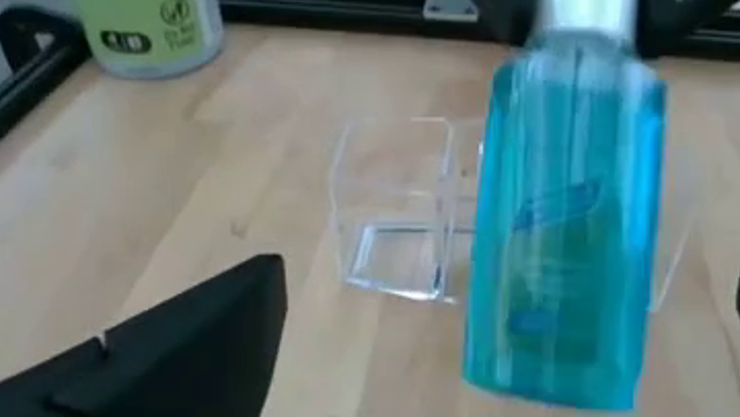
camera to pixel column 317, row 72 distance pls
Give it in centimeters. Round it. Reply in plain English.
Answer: From the viewpoint of this photo, pixel column 317, row 72 is 55 centimeters away.
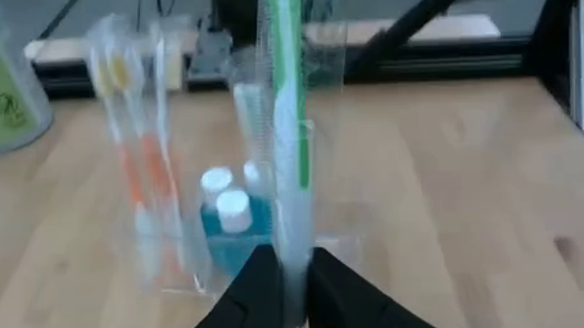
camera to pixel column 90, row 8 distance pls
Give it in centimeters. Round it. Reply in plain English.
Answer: From the viewpoint of this photo, pixel column 90, row 8 is 281 centimeters away.
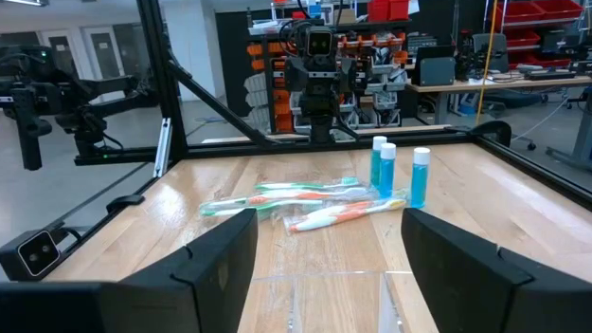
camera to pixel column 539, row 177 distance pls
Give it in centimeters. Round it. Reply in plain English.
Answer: From the viewpoint of this photo, pixel column 539, row 177 is 51 centimeters away.
